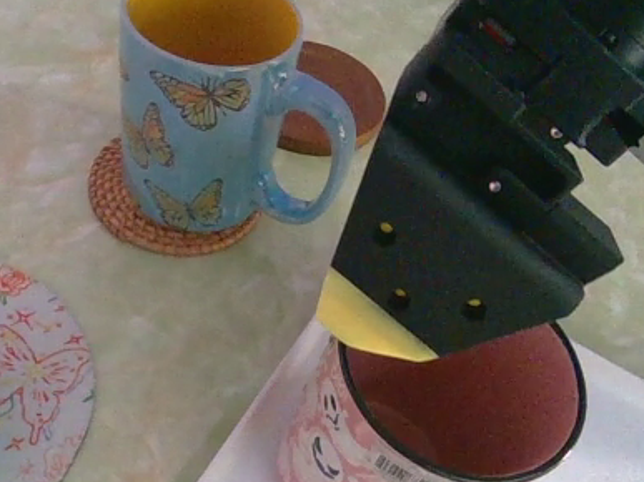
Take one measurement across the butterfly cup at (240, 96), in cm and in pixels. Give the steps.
Real size ≈ 10.4 cm
Opposite edges: (121, 100), (336, 93)
Apparent size = √((336 − 121)² + (100 − 93)²) = 215 px
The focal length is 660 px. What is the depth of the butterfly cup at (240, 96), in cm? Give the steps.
Distance = focal length × real size ÷ apparent size = 660 × 10.4 ÷ 215 = 31.9 cm
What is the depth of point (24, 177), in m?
0.393
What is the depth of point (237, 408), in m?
0.332
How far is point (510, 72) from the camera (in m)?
0.148
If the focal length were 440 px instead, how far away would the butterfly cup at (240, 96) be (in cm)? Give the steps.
Distance = focal length × real size ÷ apparent size = 440 × 10.4 ÷ 215 = 21.3 cm
